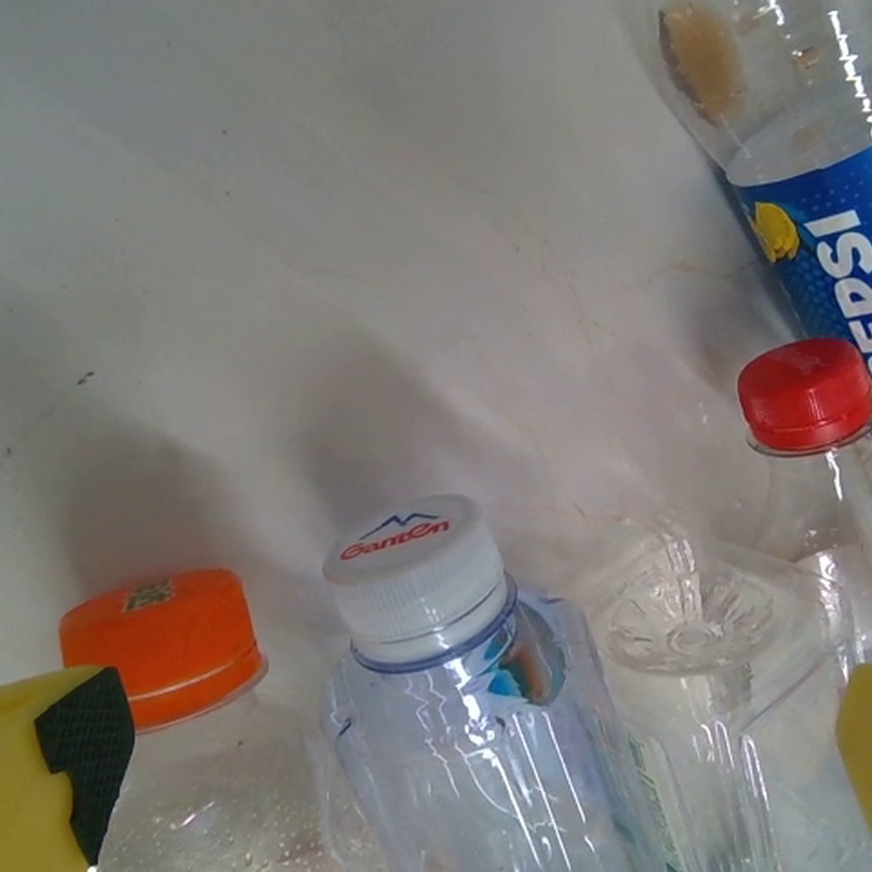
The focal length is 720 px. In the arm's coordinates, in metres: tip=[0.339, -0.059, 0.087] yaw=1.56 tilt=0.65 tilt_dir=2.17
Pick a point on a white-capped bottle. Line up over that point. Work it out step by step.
White-capped bottle: pixel (433, 691)
Spot straight below the gripper: (382, 627)
Error right in the image ≈ 0.008 m
Error up in the image ≈ -0.012 m
Image right, in the arm's axes = (cos(yaw), sin(yaw)) = (cos(1.56), sin(1.56)) = (0.011, 1.000)
Image up, in the arm's axes = (-sin(yaw), cos(yaw)) = (-1.000, 0.011)
Move = error right × image right + error up × image up = 0.008 × (0.011, 1.000) + (-0.012) × (-1.000, 0.011) = (0.012, 0.008) m
Goal = tip + move = (0.339, -0.059) + (0.012, 0.008) = (0.351, -0.051) m
Length of the move = √(0.012² + 0.008²) = 0.014 m
Lined up before the move (within 0.02 m)? 0.014 < 0.02, so yes
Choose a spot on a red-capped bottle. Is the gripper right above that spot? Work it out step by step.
Red-capped bottle: pixel (816, 396)
Spot straight below the gripper: (382, 627)
Error right in the image ≈ 0.112 m
Error up in the image ≈ 0.035 m
Image right, in the arm's axes = (cos(yaw), sin(yaw)) = (cos(1.56), sin(1.56)) = (0.011, 1.000)
Image up, in the arm's axes = (-sin(yaw), cos(yaw)) = (-1.000, 0.011)
Move = error right × image right + error up × image up = 0.112 × (0.011, 1.000) + 0.035 × (-1.000, 0.011) = (-0.034, 0.112) m
Goal = tip + move = (0.339, -0.059) + (-0.034, 0.112) = (0.305, 0.053) m
Length of the move = √((-0.034)² + 0.112²) = 0.117 m
Lined up (within 0.02 m)? 0.117 ≥ 0.02, so no
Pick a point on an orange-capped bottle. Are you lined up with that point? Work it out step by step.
Orange-capped bottle: pixel (160, 645)
Spot straight below the gripper: (382, 627)
Error right in the image ≈ -0.033 m
Error up in the image ≈ 0.000 m
Image right, in the arm's axes = (cos(yaw), sin(yaw)) = (cos(1.56), sin(1.56)) = (0.011, 1.000)
Image up, in the arm's axes = (-sin(yaw), cos(yaw)) = (-1.000, 0.011)
Move = error right × image right + error up × image up = -0.033 × (0.011, 1.000) + 0.000 × (-1.000, 0.011) = (0.000, -0.033) m
Goal = tip + move = (0.339, -0.059) + (0.000, -0.033) = (0.339, -0.092) m
Length of the move = √(0.000² + (-0.033)²) = 0.033 m
Lined up (within 0.02 m)? 0.033 ≥ 0.02, so no
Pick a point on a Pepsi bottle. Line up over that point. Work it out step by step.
Pepsi bottle: pixel (869, 237)
Spot straight below the gripper: (382, 627)
Error right in the image ≈ 0.114 m
Error up in the image ≈ 0.071 m
Image right, in the arm's axes = (cos(yaw), sin(yaw)) = (cos(1.56), sin(1.56)) = (0.011, 1.000)
Image up, in the arm's axes = (-sin(yaw), cos(yaw)) = (-1.000, 0.011)
Move = error right × image right + error up × image up = 0.114 × (0.011, 1.000) + 0.071 × (-1.000, 0.011) = (-0.070, 0.115) m
Goal = tip + move = (0.339, -0.059) + (-0.070, 0.115) = (0.269, 0.056) m
Length of the move = √((-0.070)² + 0.115²) = 0.135 m
Lined up before the move (within 0.02 m)? 0.135 ≥ 0.02, so no
